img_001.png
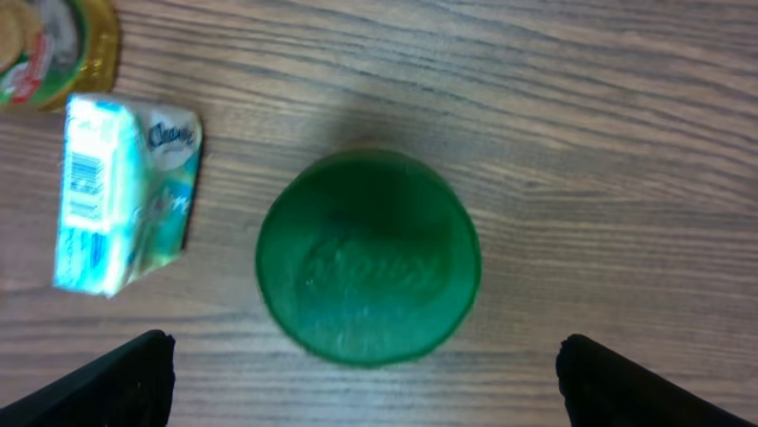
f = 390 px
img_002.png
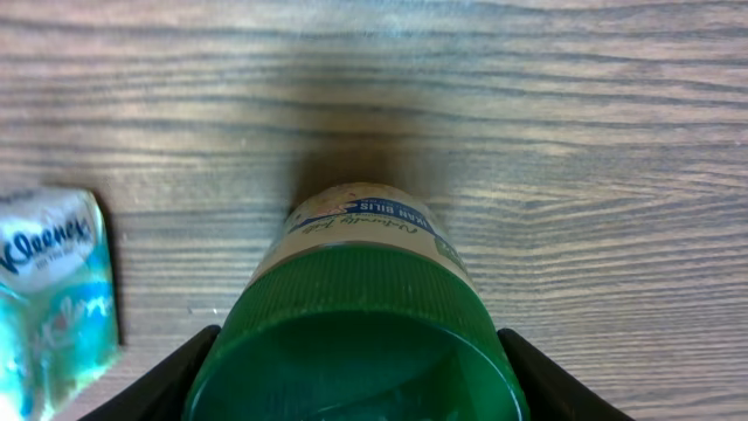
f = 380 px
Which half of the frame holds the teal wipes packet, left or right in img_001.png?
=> left
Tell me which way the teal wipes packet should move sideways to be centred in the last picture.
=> right
